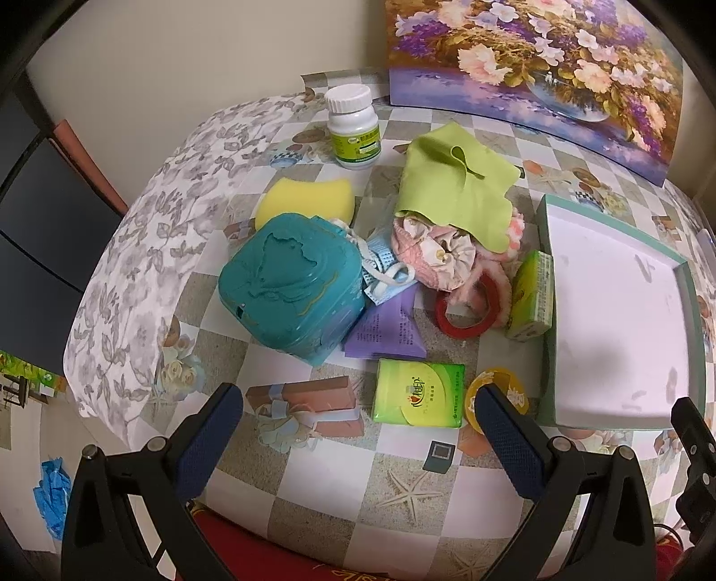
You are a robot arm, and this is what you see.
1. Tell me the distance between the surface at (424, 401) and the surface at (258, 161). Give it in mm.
371
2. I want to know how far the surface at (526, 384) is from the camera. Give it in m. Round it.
0.18
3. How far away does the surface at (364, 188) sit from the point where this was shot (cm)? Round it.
28
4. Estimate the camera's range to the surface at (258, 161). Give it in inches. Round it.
13
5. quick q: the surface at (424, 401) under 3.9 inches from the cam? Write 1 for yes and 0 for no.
0
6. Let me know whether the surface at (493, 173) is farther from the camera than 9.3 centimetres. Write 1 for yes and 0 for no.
1
